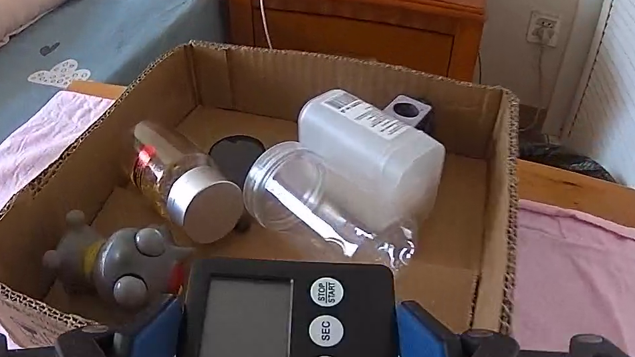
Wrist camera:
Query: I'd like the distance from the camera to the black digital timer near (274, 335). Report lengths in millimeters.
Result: 117 millimeters.
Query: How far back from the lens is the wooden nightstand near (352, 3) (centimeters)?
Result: 81.8 centimeters.
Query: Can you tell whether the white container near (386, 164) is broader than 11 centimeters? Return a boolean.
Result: False
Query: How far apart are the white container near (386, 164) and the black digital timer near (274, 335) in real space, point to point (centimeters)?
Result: 16.2 centimeters.
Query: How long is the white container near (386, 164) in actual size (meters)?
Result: 0.093 meters.
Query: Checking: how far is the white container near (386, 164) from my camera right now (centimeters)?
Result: 26.1 centimeters.
